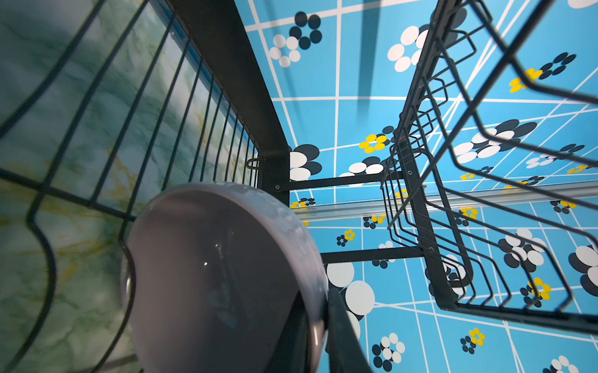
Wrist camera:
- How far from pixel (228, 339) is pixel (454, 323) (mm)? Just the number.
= 582
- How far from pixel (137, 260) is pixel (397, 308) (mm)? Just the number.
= 572
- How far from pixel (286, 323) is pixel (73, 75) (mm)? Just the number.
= 161
